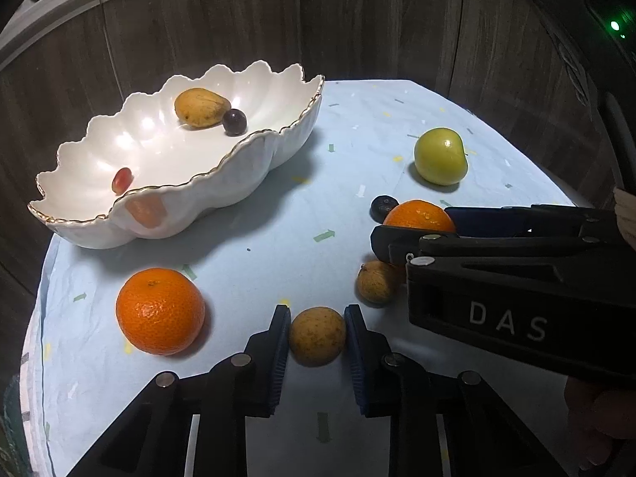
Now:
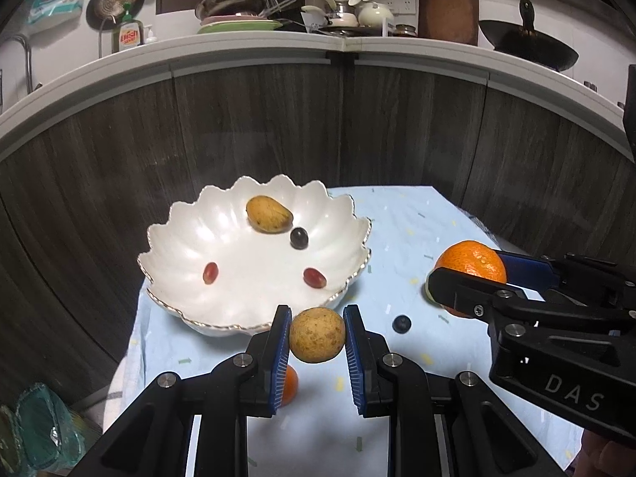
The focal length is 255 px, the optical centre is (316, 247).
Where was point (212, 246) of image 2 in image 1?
[131, 154]
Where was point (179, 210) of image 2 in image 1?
[98, 124]
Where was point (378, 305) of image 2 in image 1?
[347, 187]
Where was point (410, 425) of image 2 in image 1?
on the gripper
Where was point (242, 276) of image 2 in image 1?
[158, 176]
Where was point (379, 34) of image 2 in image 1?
out of view
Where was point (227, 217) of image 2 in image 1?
[153, 120]
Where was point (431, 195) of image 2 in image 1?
[410, 86]
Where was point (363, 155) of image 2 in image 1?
[327, 61]
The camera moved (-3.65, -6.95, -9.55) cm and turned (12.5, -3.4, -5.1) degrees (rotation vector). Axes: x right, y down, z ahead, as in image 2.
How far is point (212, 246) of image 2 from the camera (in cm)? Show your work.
Match in image 1: (131, 154)
Lens distortion: too large to triangulate
Depth ≈ 35.5 cm
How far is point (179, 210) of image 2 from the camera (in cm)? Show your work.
Match in image 1: (98, 124)
Lens distortion: too large to triangulate
Depth ≈ 33.5 cm
